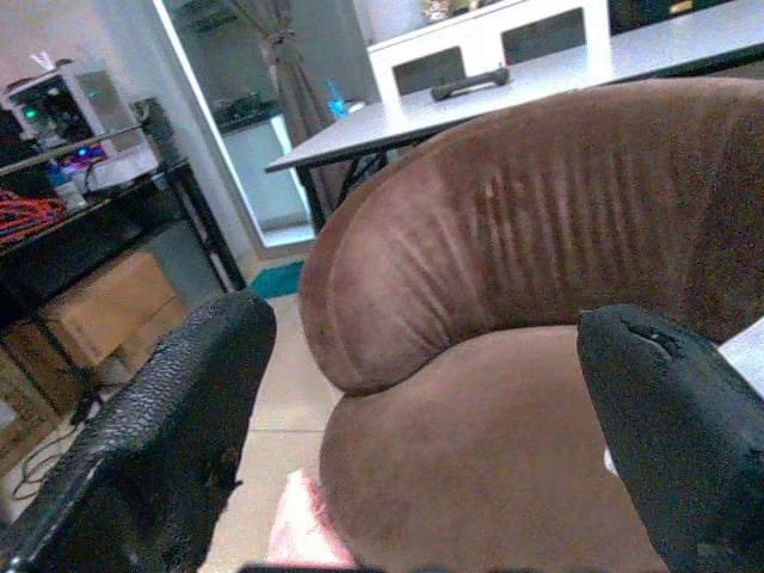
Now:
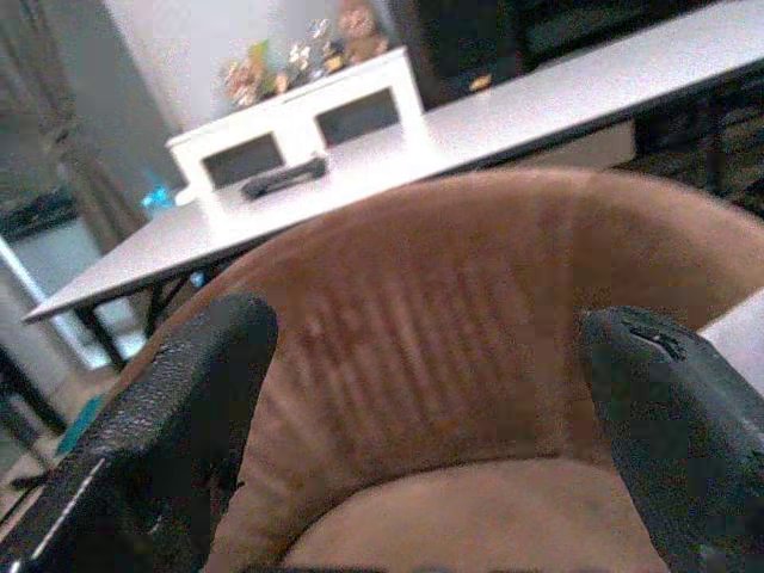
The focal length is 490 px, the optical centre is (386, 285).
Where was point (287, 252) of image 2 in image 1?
[474, 132]
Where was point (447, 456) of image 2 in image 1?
[574, 314]
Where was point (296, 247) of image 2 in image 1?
[483, 129]
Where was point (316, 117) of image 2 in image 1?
[504, 34]
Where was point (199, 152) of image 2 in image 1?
[392, 60]
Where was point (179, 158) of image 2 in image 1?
[373, 64]
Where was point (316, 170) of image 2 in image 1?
[500, 78]
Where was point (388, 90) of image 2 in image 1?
[580, 11]
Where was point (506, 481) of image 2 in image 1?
hidden
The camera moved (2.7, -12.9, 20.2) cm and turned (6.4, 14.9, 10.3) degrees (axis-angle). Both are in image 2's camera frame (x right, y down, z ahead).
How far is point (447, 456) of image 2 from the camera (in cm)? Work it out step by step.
Same point in image 1: (574, 314)
Lens distortion: small
Corrected for the turn = (574, 314) rotated by (-6.4, -14.9, -10.3) degrees = (447, 345)
Parallax in y = 345 - 456 = -111 px
Pixels from centre = 345 - 285 = 60 px
Depth = (focal length · move down - pixels from centre · move ahead) / parallax = (490 · (-12.9) - 60 · 20.2) / (-111) = (-6321 - 1212) / (-111) = -7533 / (-111) = 67.9 cm
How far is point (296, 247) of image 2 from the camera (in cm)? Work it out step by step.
Same point in image 1: (483, 129)
Lens distortion: small
Corrected for the turn = (483, 129) rotated by (-6.4, -14.9, -10.3) degrees = (330, 186)
Parallax in y = 186 - 247 = -61 px
Pixels from centre = 186 - 285 = -99 px
Depth = (focal length · move down - pixels from centre · move ahead) / parallax = (490 · (-12.9) - (-99) · 20.2) / (-61) = (-6321 - (-1999.8)) / (-61) = -4321.2 / (-61) = 70.8 cm
